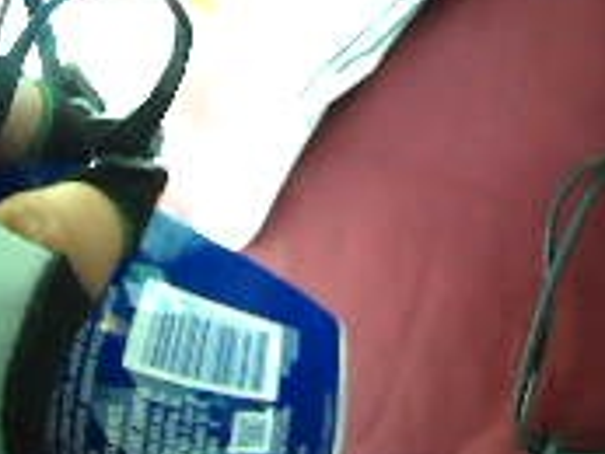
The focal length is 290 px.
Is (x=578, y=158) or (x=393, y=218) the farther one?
(x=393, y=218)

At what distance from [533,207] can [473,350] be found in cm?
6.5

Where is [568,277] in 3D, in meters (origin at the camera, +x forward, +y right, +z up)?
(0.076, 0.098, -0.025)

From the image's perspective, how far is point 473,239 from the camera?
0.105 m

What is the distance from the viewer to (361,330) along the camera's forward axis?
0.145 metres

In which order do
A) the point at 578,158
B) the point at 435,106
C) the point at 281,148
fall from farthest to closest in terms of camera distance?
the point at 281,148 > the point at 435,106 > the point at 578,158

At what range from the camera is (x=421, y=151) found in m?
0.127

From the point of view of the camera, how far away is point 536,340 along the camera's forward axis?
7.0 centimetres

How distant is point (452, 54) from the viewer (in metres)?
0.113

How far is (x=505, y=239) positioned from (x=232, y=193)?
0.176 m

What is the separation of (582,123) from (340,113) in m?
0.139

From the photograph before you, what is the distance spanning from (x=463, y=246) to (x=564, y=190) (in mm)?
49

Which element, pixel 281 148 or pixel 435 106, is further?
pixel 281 148

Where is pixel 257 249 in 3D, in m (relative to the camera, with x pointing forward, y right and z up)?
(0.223, -0.035, -0.018)

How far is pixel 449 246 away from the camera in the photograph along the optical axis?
11.4cm

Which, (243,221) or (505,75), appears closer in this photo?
(505,75)

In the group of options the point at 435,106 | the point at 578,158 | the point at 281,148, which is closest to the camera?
the point at 578,158

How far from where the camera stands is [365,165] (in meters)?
0.154

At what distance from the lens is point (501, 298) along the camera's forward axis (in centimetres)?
9.5

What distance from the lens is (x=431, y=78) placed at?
0.404 feet

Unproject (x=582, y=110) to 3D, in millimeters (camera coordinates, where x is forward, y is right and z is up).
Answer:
(67, 109, 41)

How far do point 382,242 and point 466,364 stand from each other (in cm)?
7.3

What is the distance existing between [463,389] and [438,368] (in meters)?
0.016
